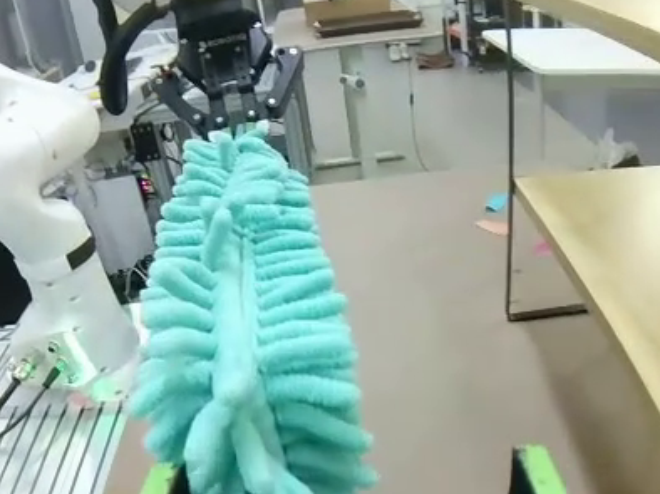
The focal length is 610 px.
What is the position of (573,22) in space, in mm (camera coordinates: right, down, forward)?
(147, -139, 330)

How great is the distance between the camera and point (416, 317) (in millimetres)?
640

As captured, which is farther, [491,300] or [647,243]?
[491,300]

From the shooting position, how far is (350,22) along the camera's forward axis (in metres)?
2.133

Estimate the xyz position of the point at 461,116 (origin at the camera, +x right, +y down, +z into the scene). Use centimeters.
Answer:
(86.0, -86.6, 384.4)

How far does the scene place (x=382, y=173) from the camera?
312.5cm

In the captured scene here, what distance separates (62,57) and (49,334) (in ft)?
17.520

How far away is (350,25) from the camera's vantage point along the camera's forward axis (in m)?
2.065

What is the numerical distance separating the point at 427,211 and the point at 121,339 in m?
0.481

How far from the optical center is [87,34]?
5233 mm

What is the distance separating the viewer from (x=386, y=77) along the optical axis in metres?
4.875

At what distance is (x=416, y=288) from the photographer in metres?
0.686

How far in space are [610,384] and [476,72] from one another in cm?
475.7

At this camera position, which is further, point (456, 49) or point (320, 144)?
point (456, 49)

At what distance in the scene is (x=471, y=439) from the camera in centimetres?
48.1

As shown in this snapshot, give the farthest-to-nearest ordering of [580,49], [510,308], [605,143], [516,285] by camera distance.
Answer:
1. [605,143]
2. [580,49]
3. [516,285]
4. [510,308]

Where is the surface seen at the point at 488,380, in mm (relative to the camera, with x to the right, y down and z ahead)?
(148, 124, 540)

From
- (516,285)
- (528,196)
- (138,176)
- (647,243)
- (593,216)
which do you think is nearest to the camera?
(647,243)

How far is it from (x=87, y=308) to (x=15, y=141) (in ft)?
0.839

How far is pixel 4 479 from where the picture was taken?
66.1 cm

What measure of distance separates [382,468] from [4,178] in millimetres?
526

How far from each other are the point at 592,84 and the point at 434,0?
4.755 m

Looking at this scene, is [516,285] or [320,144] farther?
[320,144]
